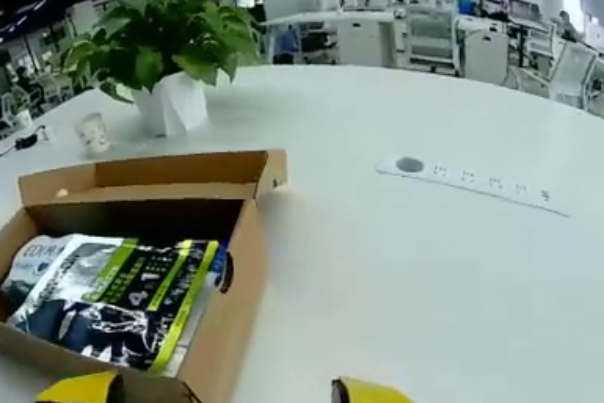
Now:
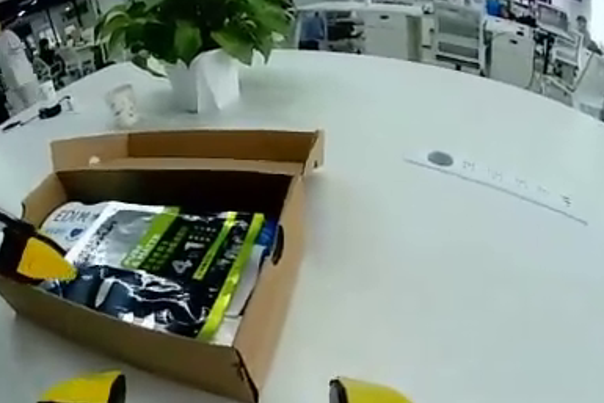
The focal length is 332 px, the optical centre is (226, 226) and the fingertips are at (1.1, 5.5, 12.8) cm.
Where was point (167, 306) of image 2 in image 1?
[124, 337]
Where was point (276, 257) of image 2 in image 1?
[226, 285]
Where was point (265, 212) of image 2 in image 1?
[220, 238]
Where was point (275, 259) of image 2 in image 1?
[224, 287]
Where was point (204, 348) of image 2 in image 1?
[155, 380]
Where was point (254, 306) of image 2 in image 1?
[201, 336]
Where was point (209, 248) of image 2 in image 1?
[164, 278]
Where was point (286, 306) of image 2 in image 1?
[247, 330]
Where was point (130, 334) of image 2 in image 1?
[90, 366]
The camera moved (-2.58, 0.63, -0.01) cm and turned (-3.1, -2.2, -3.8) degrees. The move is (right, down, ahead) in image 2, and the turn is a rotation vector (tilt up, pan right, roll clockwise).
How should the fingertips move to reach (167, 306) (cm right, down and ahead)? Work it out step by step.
In image 1: (124, 337)
Lens distortion: too large to triangulate
Depth by eye ≈ 20.6 cm
Right of the camera ≈ -3.8 cm
Down from the camera ≈ 5.2 cm
From the fingertips = (right, down, depth) - fingertips = (-3.8, 5.2, 20.6) - (1.1, 5.5, 12.8) = (-4.9, -0.3, 7.8) cm
If I closed now, would that point be between the fingertips? no
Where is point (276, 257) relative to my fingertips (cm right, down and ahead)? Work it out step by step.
In image 1: (226, 285)
Lens distortion: small
Corrected for the turn = (226, 285) rotated by (3.1, 2.2, 3.8) degrees = (235, 267)
Shift in x = 235 - 276 = -41 px
Pixels from centre = 235 - 226 = 9 px
Depth = (focal length * move right - pixels from centre * move ahead) / shift = (332 * (-2.58) - 9 * (-0.01)) / (-41) = (-856.56 - (-0.09)) / (-41) = -856.47 / (-41) = 20.9 cm
Right of the camera = (x - centre x) * depth / focal length = (276 - 226) * 20.9 / 332 = 3.1 cm
Down from the camera = (y - centre y) * depth / focal length = (257 - 226) * 20.9 / 332 = 2.0 cm
From the fingertips = (right, down, depth) - fingertips = (3.1, 2.0, 20.9) - (1.1, 5.5, 12.8) = (2.0, -3.5, 8.1) cm
If I closed now, would that point be between the fingertips? no
